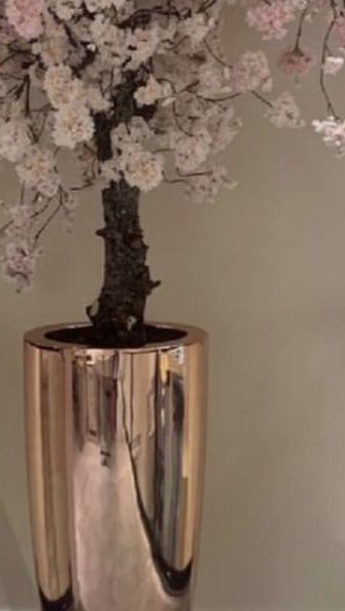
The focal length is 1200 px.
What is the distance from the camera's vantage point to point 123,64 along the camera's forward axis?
8.64 ft

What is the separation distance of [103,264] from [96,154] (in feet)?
2.26

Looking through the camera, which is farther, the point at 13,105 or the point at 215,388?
the point at 215,388

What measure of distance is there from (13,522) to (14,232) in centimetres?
103

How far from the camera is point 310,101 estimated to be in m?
3.47

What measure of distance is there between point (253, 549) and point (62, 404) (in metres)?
1.09

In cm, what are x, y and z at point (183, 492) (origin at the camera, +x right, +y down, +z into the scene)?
(3, 45, 291)

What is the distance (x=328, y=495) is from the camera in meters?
3.64

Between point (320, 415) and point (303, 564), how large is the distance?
459 millimetres

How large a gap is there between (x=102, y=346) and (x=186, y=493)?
1.35 ft

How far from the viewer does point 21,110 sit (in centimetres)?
278

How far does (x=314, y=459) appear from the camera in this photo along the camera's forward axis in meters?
3.63

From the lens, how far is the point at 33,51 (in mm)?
2660

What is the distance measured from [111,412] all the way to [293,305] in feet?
3.13

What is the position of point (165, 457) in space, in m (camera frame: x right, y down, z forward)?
(-0.02, 0.36, 2.85)

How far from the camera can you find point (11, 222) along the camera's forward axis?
314cm

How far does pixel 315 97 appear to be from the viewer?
137 inches

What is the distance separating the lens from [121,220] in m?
2.91

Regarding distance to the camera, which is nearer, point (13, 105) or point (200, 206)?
point (13, 105)

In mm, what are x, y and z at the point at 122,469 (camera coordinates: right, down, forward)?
(-116, 381, 2817)

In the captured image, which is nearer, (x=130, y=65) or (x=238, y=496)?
(x=130, y=65)
